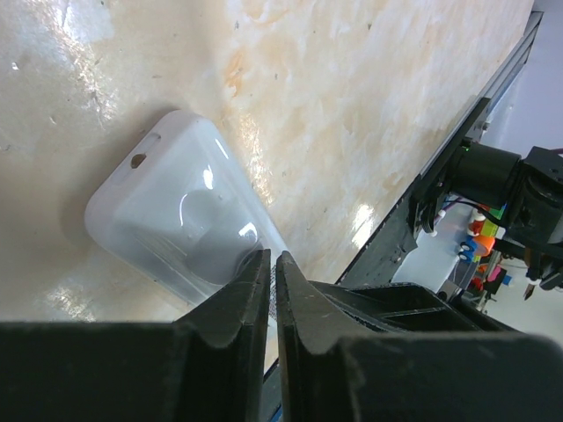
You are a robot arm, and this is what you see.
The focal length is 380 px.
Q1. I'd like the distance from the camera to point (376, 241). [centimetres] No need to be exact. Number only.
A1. 35

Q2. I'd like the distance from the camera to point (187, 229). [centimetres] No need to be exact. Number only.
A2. 12

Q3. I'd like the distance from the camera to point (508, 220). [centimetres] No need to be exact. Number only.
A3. 40

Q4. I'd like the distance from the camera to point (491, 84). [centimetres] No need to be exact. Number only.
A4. 49

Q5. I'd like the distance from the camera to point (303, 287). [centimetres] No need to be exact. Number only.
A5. 10

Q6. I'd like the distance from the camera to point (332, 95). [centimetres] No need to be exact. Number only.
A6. 19

